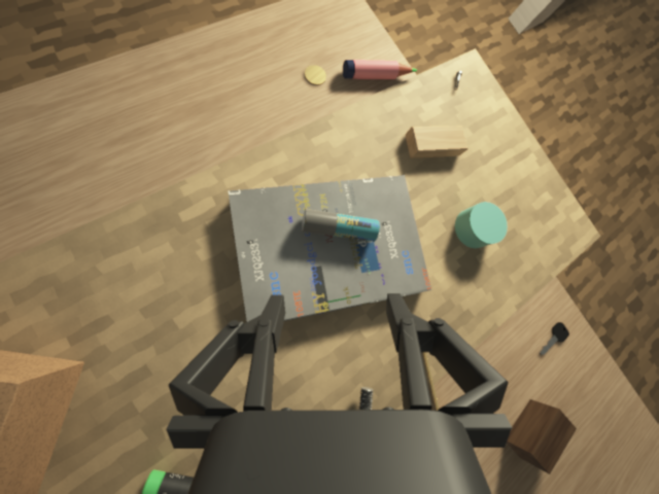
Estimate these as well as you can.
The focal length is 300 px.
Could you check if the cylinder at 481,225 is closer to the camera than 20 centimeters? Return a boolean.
False
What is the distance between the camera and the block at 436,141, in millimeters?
342 millimeters.
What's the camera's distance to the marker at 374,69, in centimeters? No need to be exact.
34 centimeters.
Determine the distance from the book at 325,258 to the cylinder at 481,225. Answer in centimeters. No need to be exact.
17 centimeters.
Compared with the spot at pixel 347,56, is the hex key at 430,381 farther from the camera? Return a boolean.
False
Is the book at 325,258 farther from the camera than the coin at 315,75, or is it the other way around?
The coin.
